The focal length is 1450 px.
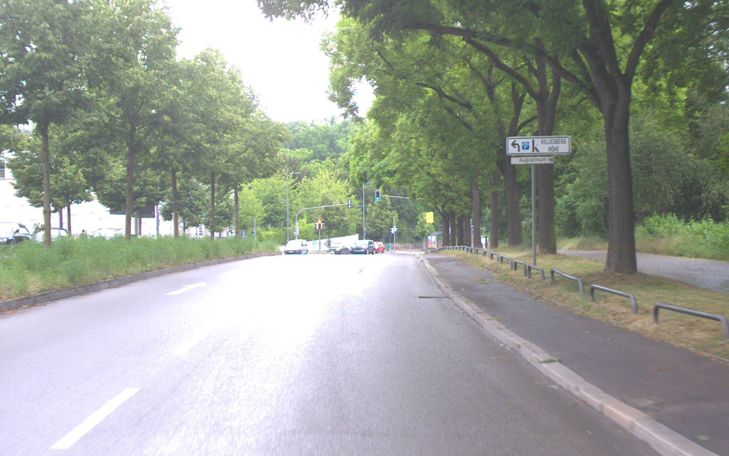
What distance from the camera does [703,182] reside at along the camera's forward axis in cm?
5651

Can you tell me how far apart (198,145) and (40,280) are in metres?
22.5

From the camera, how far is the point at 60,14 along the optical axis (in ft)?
93.6

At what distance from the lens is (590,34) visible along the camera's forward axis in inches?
896

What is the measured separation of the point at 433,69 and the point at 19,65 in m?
20.2

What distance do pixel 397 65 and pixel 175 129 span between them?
9.35m

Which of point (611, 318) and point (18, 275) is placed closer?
point (611, 318)

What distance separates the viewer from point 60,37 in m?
28.1

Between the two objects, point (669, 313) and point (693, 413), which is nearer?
point (693, 413)

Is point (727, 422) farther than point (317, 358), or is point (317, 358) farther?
point (317, 358)

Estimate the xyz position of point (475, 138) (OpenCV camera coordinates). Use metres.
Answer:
(3.54, -2.85, 46.50)

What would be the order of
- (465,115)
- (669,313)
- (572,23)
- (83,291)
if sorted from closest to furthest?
(669,313) < (572,23) < (83,291) < (465,115)

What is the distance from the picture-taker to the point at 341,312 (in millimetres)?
21091

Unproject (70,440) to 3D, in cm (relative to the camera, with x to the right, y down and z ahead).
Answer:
(-194, 140, 957)

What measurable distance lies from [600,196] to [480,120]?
27.9m

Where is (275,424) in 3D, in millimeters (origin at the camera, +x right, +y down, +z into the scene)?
(-632, 1378, 10256)

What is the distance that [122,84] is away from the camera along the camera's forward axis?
3104 cm

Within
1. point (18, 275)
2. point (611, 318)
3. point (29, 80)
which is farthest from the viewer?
point (29, 80)

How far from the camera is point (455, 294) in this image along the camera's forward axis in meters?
26.2

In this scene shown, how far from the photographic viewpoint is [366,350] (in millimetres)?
15551

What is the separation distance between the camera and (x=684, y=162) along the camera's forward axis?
53882mm

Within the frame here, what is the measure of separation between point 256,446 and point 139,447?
2.48 feet

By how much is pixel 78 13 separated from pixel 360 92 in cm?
1727
